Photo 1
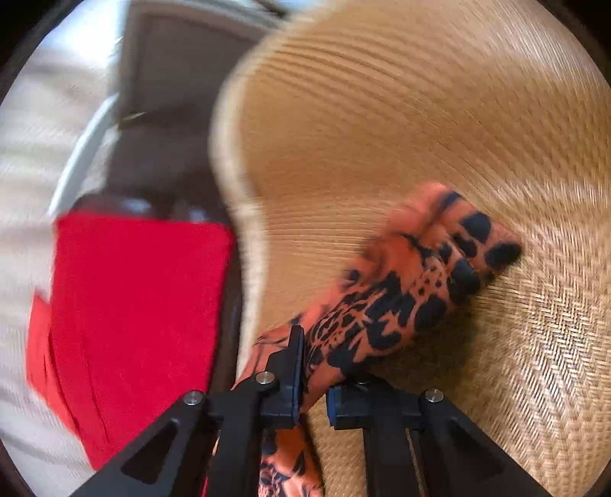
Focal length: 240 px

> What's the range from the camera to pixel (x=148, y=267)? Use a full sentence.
The camera sees pixel (x=148, y=267) at a depth of 34.6 cm.
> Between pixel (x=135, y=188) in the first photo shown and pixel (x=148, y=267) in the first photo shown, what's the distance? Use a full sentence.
The real-world distance between pixel (x=135, y=188) in the first photo shown and pixel (x=148, y=267) in the first photo shown is approximately 16.3 cm.
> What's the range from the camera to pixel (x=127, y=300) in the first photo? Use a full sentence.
The camera sees pixel (x=127, y=300) in the first photo at a depth of 33.9 cm.
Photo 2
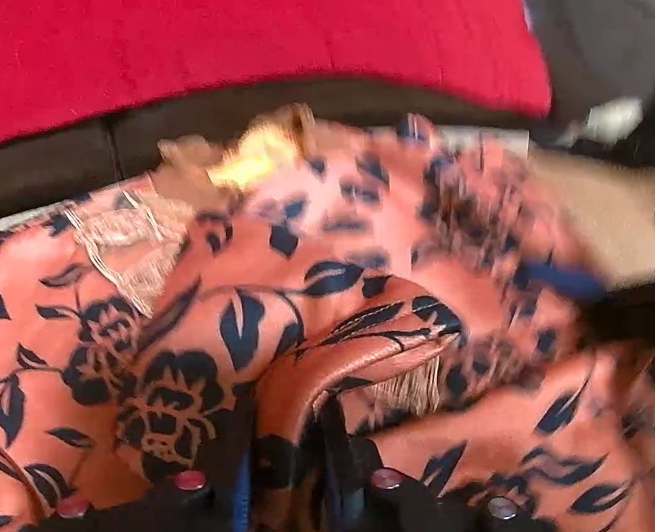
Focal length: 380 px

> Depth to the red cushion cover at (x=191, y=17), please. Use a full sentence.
The picture puts the red cushion cover at (x=191, y=17) at a depth of 22.6 cm.
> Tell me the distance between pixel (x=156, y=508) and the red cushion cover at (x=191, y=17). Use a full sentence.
Measured in 3D, the distance from pixel (x=156, y=508) to the red cushion cover at (x=191, y=17) is 29.3 cm.
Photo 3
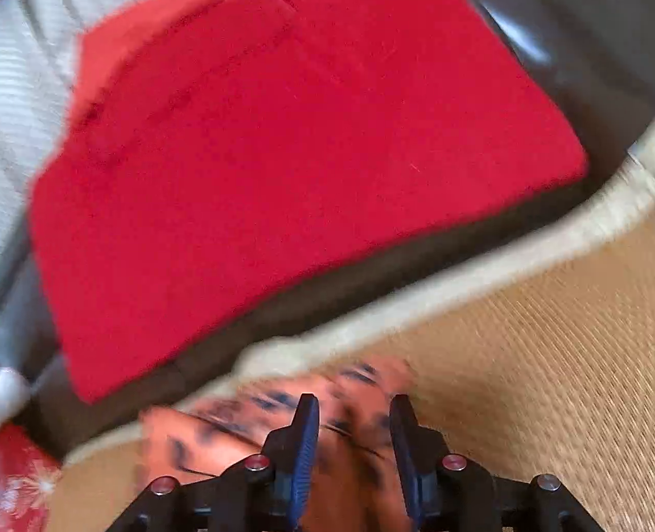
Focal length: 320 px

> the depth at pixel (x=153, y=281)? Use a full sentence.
The camera is separated from pixel (x=153, y=281) by 34.6 cm.
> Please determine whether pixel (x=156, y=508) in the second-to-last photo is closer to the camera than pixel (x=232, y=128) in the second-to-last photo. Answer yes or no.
yes
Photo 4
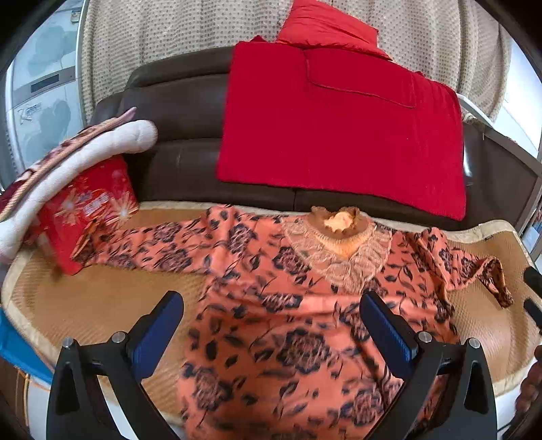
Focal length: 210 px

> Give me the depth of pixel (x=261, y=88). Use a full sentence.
In this image, the depth of pixel (x=261, y=88) is roughly 46.3 cm.
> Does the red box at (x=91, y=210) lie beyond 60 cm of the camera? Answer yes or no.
no
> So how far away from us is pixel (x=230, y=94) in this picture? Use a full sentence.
Pixel (x=230, y=94) appears at a camera distance of 47.1 cm.
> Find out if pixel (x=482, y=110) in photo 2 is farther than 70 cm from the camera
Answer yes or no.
no
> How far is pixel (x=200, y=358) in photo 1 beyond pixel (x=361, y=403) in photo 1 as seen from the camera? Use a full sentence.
Pixel (x=200, y=358) in photo 1 sits deeper in the scene than pixel (x=361, y=403) in photo 1, by 25.5 cm.
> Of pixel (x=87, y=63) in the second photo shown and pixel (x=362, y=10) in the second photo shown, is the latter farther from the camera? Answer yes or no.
yes
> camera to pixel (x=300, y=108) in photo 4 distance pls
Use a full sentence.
Pixel (x=300, y=108) in photo 4 lies at roughly 45.6 cm from the camera.
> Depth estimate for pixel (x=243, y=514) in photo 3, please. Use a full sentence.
Pixel (x=243, y=514) in photo 3 appears at a camera distance of 5.2 cm.
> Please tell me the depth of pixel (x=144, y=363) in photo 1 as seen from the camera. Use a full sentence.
The distance from the camera to pixel (x=144, y=363) in photo 1 is 32.8 cm.
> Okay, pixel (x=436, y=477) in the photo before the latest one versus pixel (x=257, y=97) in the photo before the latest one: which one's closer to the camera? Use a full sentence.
In the depth comparison of pixel (x=436, y=477) in the photo before the latest one and pixel (x=257, y=97) in the photo before the latest one, the closer one is pixel (x=436, y=477) in the photo before the latest one.
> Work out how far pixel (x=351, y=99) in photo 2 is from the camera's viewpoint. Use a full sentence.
The range from the camera to pixel (x=351, y=99) in photo 2 is 31.4 cm.
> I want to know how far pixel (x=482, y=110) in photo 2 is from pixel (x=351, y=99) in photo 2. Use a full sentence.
Going straight from pixel (x=482, y=110) in photo 2 to pixel (x=351, y=99) in photo 2 covers 16.6 cm.
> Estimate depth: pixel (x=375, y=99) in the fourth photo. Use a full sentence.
Looking through the camera, pixel (x=375, y=99) in the fourth photo is about 42.7 cm away.
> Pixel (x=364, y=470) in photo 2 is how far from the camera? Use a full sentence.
By my estimate, pixel (x=364, y=470) in photo 2 is 7.6 cm from the camera.
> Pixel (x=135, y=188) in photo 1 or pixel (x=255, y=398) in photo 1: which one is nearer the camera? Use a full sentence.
In the depth comparison of pixel (x=135, y=188) in photo 1 and pixel (x=255, y=398) in photo 1, the closer one is pixel (x=255, y=398) in photo 1.
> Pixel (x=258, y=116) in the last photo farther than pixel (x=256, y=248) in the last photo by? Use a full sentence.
With pixel (x=256, y=248) in the last photo set to zero depth, pixel (x=258, y=116) in the last photo sits at 11.6 cm.
